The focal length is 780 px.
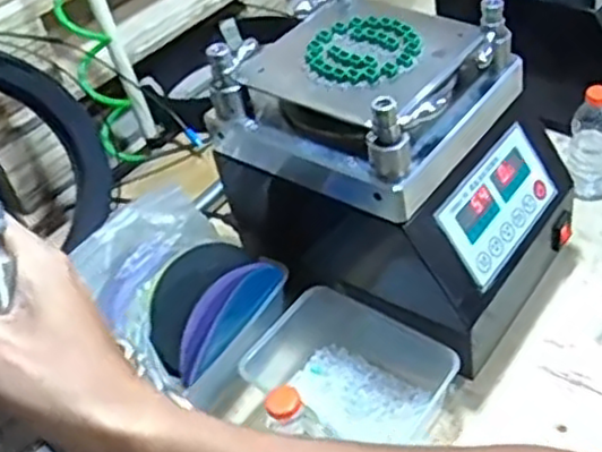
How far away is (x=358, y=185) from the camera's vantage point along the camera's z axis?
0.645 metres

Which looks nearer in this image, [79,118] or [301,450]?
[301,450]

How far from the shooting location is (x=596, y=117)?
808 mm

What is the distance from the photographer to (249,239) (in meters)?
0.841

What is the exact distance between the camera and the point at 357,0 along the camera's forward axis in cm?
77.4

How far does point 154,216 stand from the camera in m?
0.801

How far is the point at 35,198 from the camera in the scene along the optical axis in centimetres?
108.0

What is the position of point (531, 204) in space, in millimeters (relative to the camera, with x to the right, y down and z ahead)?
(219, -20, 722)

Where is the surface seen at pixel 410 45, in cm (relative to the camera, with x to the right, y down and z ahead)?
(9.7, -15.9, 67.8)

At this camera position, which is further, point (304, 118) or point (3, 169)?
point (3, 169)

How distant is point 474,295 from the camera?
0.669 m

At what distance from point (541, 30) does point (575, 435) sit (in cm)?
47.7

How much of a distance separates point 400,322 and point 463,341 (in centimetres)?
6.7

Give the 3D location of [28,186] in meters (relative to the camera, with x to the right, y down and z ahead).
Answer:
(-0.340, -0.054, 1.071)

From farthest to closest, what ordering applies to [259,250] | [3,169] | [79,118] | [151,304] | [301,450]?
[3,169], [79,118], [259,250], [151,304], [301,450]

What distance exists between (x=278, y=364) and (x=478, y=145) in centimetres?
29.0

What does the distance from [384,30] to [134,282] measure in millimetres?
324

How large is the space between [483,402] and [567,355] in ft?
0.315

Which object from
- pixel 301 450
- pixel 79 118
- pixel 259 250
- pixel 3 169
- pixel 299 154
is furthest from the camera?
pixel 3 169

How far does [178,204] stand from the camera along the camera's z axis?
0.809 meters

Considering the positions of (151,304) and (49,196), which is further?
(49,196)

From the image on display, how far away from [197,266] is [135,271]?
0.058 metres

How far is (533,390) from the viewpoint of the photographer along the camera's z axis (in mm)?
721
